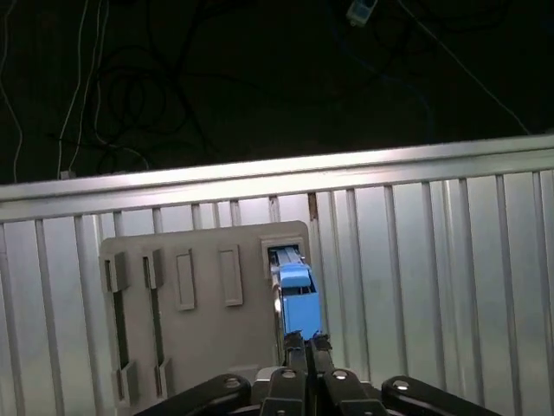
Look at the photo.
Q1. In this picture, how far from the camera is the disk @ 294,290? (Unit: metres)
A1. 0.200 metres

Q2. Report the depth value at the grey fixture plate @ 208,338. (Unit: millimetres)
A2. 343 millimetres

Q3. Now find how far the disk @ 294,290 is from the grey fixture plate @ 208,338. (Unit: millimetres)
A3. 182 millimetres

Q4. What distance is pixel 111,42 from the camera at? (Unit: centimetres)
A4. 115.9 centimetres

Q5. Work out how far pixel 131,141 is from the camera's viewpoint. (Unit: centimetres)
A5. 116.4 centimetres

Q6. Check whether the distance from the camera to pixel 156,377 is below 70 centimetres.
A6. yes

